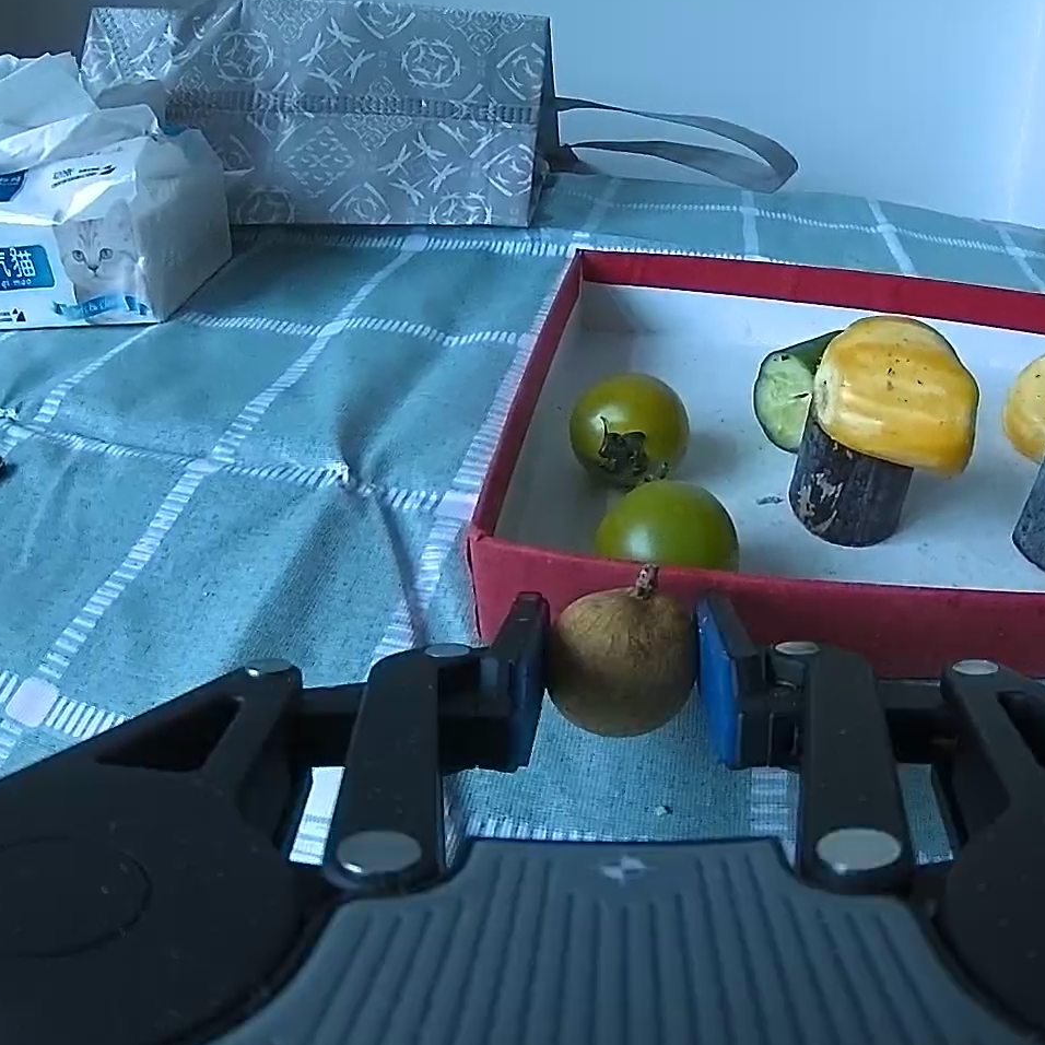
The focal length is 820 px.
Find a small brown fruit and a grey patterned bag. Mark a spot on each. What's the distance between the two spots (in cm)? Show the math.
Small brown fruit: pixel (620, 656), depth ≈ 12.8 cm
Grey patterned bag: pixel (341, 114), depth ≈ 41.3 cm
Gap in the image plane ≈ 25.7 cm
Depth gap = 41.3 - 12.8 = 28.5 cm
Total distance = √(gap in the image plane² + depth gap²) = √(25.7² + 28.5²) = 38.4 cm
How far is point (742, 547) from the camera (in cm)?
22.4
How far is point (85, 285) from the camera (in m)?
0.312
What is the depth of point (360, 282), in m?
0.377
